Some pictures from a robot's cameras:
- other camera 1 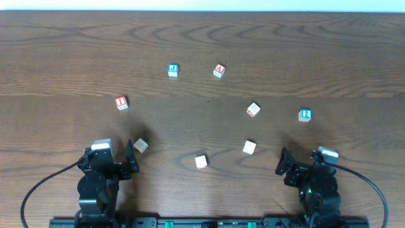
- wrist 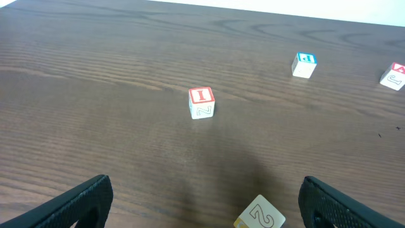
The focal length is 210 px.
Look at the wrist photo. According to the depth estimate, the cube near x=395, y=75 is 339 mm from the camera.
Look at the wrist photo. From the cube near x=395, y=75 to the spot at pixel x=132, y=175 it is 434 mm.
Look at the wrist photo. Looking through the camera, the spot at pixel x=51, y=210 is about 62 mm away.
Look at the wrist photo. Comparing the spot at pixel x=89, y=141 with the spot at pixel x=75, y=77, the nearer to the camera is the spot at pixel x=89, y=141.
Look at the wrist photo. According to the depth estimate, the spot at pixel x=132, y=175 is 225 mm from the camera.
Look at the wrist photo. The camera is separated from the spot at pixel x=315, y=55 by 410 mm.
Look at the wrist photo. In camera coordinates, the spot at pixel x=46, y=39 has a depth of 399 mm.
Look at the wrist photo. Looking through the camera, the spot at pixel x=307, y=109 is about 308 mm away.
